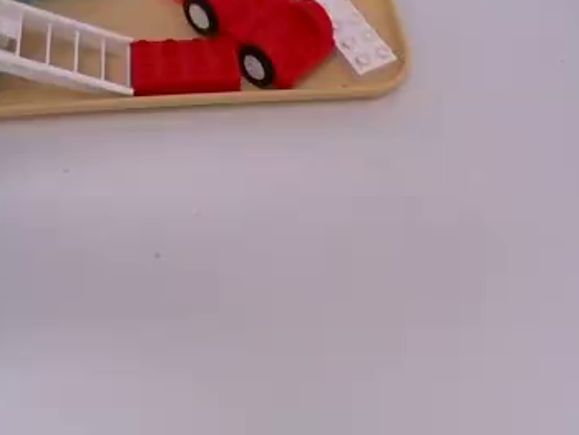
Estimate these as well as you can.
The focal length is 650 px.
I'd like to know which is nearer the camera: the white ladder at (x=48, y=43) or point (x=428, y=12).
white ladder at (x=48, y=43)

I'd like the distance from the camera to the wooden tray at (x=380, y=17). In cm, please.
46.0

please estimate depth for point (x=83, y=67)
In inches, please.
15.4

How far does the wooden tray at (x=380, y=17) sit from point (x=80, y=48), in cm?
20.3

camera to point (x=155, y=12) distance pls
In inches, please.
17.1

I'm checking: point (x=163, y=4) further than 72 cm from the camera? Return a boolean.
False

